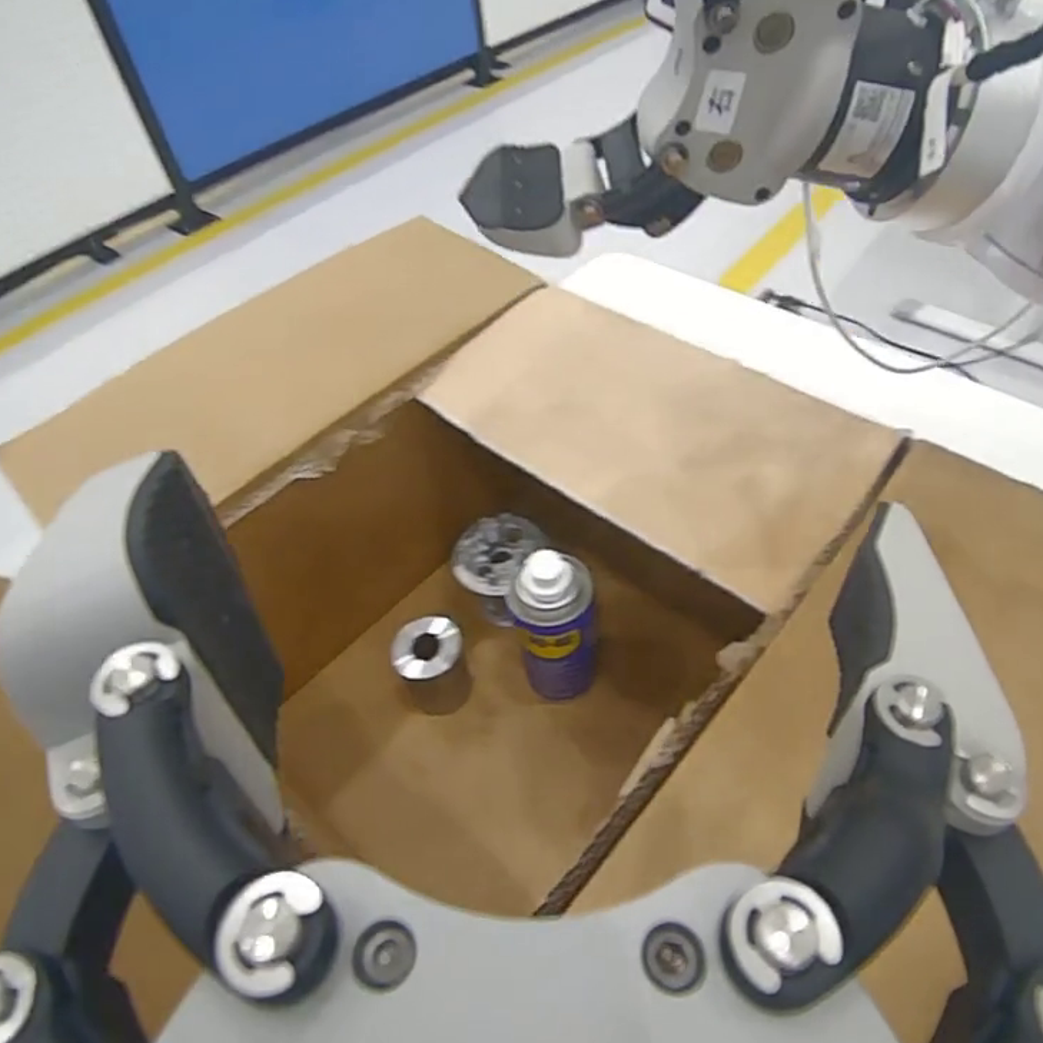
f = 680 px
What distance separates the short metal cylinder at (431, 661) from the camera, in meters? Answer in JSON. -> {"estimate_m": 0.380}
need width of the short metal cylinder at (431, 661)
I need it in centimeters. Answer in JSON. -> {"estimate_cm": 3.9}
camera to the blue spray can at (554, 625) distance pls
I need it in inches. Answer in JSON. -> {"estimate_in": 13.4}
